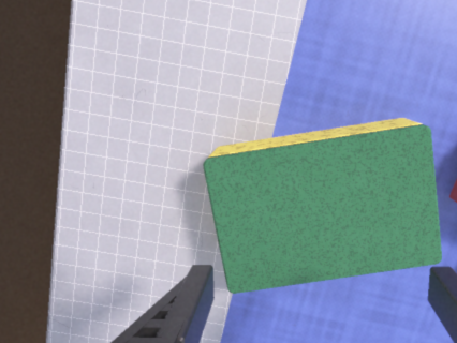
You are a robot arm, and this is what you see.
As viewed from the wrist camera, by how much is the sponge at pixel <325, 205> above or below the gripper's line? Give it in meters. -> Just 0.005 meters up.
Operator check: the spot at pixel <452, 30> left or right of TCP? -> Pretty sure it's right.
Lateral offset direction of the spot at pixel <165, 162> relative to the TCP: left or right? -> That's left.
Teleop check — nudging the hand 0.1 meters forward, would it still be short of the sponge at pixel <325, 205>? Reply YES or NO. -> NO
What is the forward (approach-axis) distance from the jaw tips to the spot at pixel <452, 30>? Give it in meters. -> 0.100 meters forward.
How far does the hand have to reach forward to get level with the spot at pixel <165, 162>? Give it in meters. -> 0.098 meters more.
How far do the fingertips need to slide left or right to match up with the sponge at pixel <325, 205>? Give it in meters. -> 0.007 meters to the right to line up with the sponge at pixel <325, 205>.
